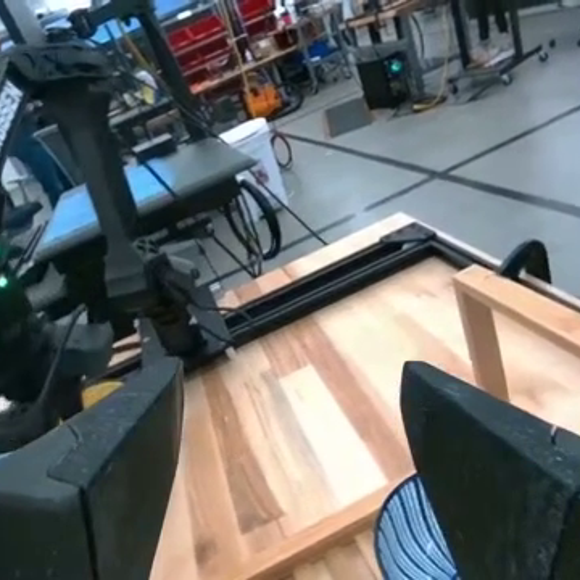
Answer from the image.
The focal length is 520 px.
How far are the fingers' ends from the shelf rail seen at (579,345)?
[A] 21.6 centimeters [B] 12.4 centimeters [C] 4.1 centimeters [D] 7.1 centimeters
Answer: A
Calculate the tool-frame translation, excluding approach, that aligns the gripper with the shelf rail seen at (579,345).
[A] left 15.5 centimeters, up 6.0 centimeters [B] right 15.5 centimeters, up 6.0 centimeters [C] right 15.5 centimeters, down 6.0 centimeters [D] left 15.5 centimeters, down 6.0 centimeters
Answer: C
